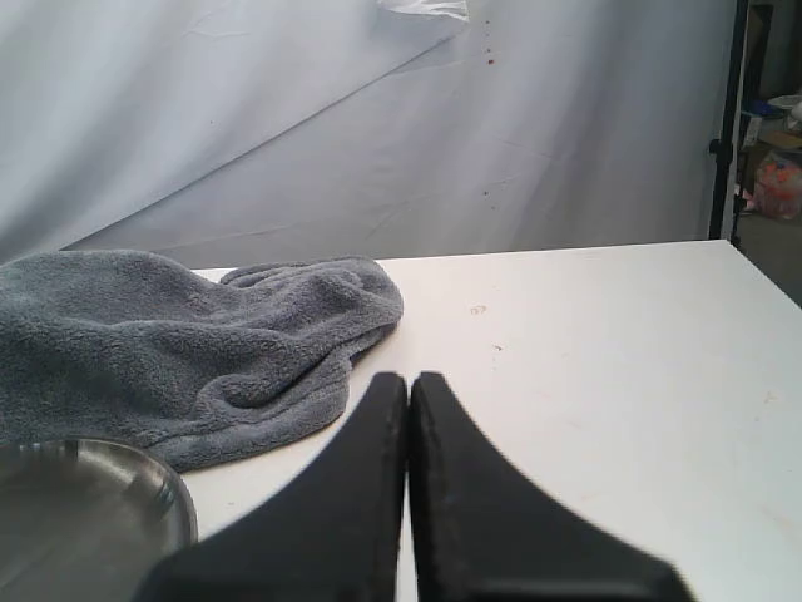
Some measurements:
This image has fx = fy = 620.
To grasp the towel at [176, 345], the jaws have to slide left.
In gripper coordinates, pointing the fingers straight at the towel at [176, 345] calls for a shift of 165 mm left and 136 mm down.
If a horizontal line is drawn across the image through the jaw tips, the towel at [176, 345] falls above it.
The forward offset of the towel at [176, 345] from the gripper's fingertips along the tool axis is 316 mm.
